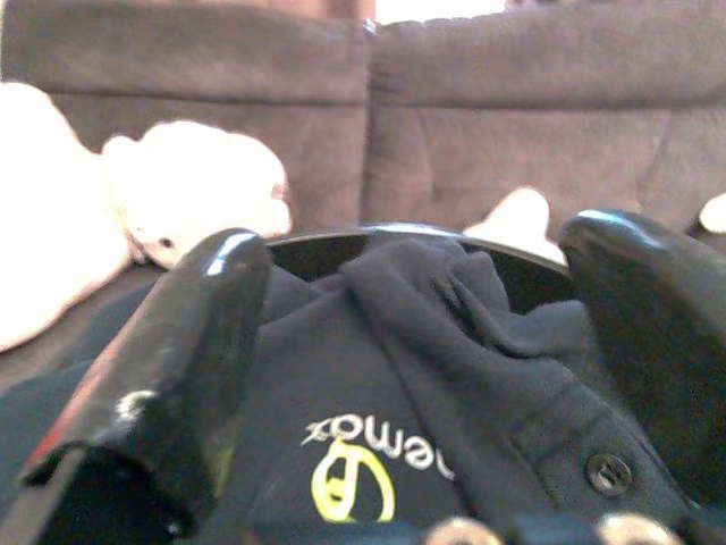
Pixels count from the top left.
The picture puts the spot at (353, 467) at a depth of 15 cm.
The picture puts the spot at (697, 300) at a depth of 7 cm.
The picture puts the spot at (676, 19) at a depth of 89 cm.
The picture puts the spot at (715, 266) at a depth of 7 cm.
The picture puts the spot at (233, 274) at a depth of 8 cm.
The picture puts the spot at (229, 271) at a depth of 8 cm.
